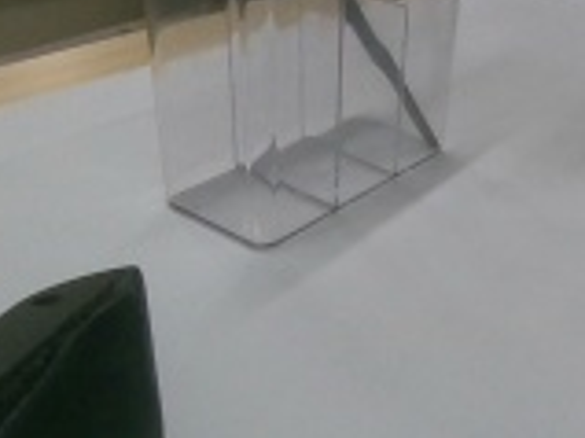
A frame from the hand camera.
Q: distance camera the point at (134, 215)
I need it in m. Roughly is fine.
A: 0.34 metres.
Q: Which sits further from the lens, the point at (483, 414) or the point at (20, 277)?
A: The point at (20, 277).
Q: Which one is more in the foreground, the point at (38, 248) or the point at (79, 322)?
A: The point at (79, 322).
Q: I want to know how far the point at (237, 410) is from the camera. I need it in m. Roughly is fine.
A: 0.25 metres.
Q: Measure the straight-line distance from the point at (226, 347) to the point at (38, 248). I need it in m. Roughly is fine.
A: 0.09 metres.
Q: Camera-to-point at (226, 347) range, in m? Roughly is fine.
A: 0.27 metres.
